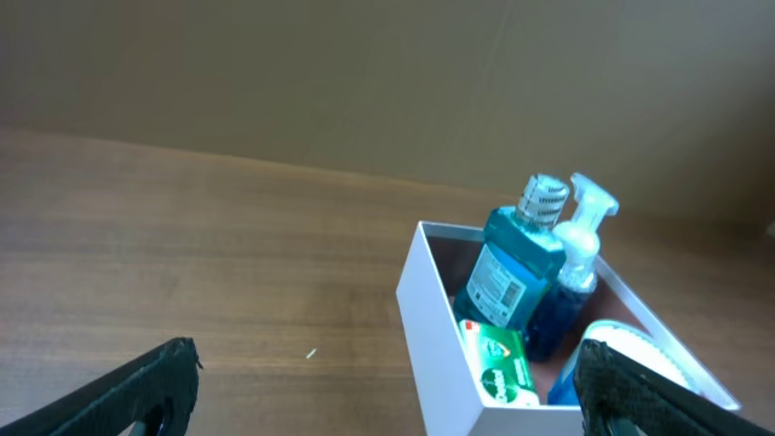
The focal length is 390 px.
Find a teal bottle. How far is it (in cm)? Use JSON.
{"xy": [521, 260], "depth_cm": 32.2}
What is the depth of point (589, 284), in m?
0.341
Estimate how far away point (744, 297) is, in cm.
59.5
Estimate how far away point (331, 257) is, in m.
0.449
